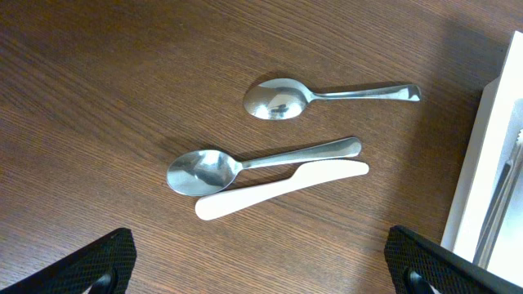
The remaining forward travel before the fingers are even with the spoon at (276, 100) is nineteen centimetres.
